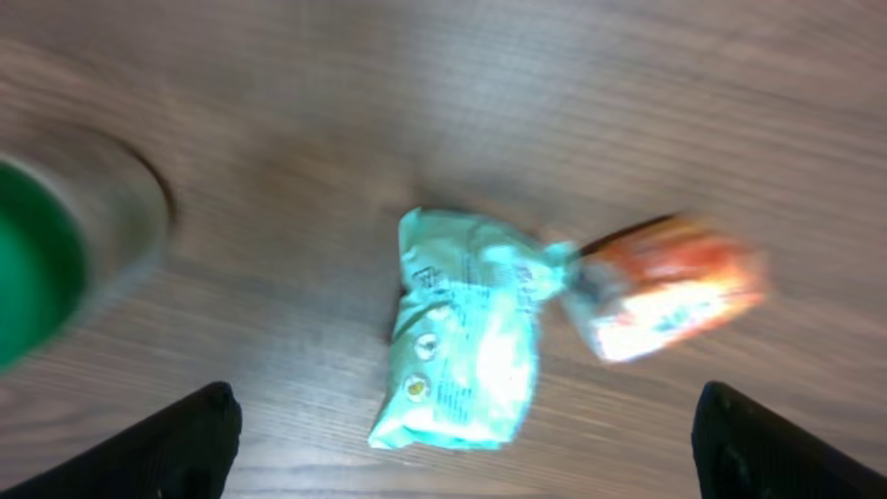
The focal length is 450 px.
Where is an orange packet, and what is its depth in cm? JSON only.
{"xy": [665, 283], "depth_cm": 19.8}
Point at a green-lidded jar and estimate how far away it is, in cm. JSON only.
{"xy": [35, 257], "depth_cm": 12.8}
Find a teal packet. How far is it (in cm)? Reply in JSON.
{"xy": [471, 340], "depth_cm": 19.1}
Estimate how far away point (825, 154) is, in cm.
23.6
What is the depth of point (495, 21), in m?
0.20
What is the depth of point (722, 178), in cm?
23.4
